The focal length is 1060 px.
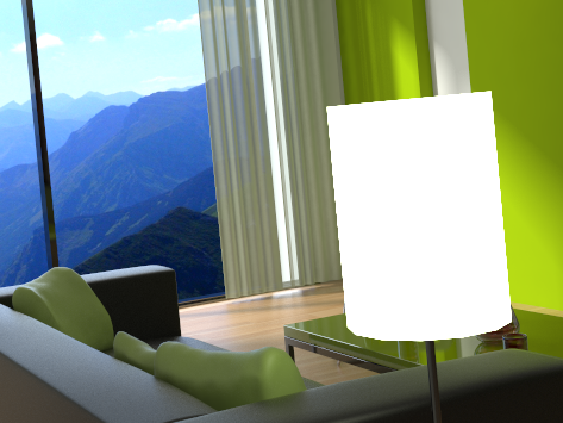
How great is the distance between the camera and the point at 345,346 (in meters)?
4.05

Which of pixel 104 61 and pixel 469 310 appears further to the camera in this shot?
pixel 104 61

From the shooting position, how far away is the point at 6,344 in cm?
317

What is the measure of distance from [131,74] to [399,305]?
1139 centimetres

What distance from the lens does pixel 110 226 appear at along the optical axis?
42.5 ft

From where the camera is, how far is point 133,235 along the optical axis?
42.6 feet

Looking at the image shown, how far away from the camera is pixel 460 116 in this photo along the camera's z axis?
5.74 feet

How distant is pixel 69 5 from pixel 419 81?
700 centimetres

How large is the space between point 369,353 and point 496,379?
1.60 m

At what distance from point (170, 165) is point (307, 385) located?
382 inches

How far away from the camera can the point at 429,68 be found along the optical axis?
6815mm

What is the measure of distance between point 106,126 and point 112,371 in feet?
34.1

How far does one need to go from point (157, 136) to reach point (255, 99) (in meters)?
6.01

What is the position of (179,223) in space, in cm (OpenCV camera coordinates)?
(-127, 15, 1305)

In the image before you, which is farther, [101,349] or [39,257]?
[39,257]

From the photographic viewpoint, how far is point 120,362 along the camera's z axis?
110 inches

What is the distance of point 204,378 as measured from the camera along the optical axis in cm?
250

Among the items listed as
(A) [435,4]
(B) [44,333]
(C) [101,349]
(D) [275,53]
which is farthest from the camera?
(D) [275,53]

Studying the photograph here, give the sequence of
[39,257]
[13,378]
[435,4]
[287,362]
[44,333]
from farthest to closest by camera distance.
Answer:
1. [39,257]
2. [435,4]
3. [44,333]
4. [13,378]
5. [287,362]

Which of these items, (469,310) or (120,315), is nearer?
(469,310)

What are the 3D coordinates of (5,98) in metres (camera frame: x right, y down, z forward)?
(-3.33, -1.36, 12.48)

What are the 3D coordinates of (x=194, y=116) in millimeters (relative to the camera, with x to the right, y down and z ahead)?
(-1071, -1173, 12926)

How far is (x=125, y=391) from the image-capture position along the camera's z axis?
8.11 feet
